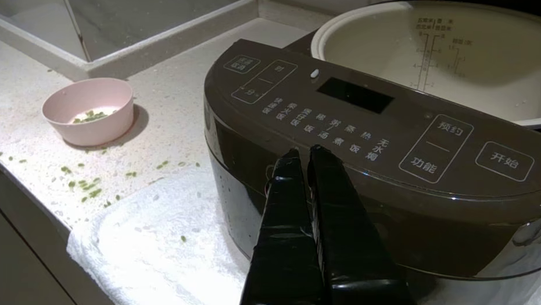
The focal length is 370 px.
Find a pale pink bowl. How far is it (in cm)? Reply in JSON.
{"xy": [100, 94], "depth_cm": 55.4}
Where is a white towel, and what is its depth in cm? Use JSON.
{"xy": [169, 277], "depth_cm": 34.6}
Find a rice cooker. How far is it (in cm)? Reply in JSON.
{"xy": [458, 161], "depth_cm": 17.0}
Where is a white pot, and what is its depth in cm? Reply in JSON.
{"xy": [505, 62], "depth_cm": 38.3}
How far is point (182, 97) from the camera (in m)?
0.588
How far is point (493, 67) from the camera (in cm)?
39.4
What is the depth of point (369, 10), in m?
0.377
